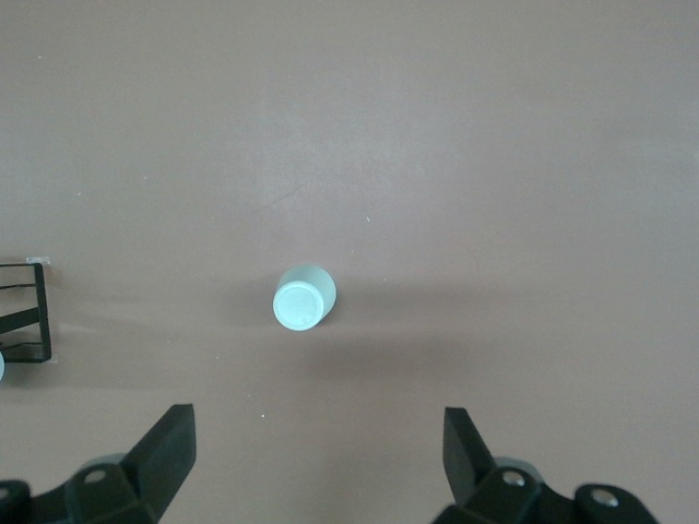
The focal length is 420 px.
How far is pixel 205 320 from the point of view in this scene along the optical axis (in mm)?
554

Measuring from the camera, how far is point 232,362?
560mm

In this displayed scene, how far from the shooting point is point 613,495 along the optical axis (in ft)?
0.313

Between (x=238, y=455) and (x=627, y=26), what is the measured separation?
73.8cm

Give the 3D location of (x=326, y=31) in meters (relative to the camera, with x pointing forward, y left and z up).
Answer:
(0.510, 0.032, 0.283)

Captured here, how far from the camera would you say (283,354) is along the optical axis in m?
0.558

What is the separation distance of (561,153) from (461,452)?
0.500 metres

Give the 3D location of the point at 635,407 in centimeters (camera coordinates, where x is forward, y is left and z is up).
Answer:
(56.1, -37.9, -19.3)

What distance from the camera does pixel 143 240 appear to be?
0.542 metres

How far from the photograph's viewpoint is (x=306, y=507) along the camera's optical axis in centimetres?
58.3

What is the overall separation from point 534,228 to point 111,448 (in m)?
0.638

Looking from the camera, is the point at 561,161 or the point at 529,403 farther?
the point at 529,403

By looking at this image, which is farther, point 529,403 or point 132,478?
point 529,403

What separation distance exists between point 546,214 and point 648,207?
129mm

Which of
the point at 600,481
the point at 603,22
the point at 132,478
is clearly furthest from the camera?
the point at 600,481

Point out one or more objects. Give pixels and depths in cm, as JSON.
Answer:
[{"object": "mint cup", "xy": [303, 300], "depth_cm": 46.4}, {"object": "rack", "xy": [27, 312], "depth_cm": 52.4}]

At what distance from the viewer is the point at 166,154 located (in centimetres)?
52.9

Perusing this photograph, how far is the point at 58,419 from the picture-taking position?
0.573m
